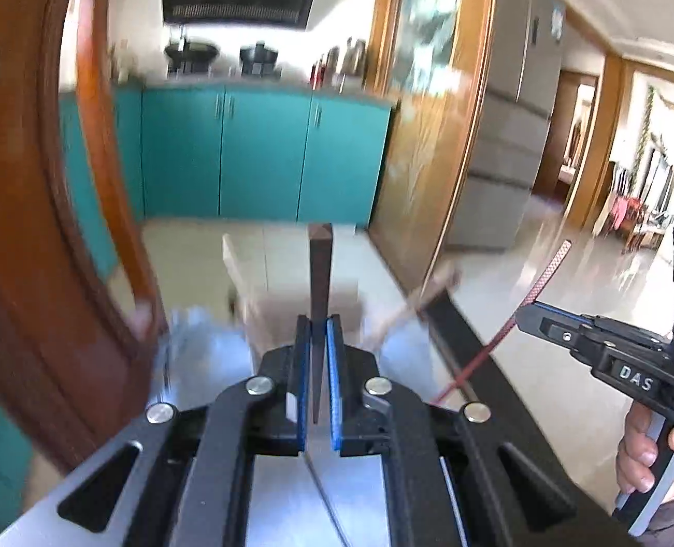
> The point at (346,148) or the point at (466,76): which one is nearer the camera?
The point at (466,76).
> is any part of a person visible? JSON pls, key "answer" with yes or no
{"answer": "yes"}
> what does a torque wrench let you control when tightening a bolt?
how much torque is applied
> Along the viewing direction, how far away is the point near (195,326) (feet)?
1.5 feet.
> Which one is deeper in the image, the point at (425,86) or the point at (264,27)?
The point at (264,27).
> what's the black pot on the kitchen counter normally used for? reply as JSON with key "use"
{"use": "cooking food"}
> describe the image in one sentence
A black gripper holds a thin dark stick upright in a home with teal kitchen cabinets, while a hand on the right holds another gripper with a reddish patterned stick.
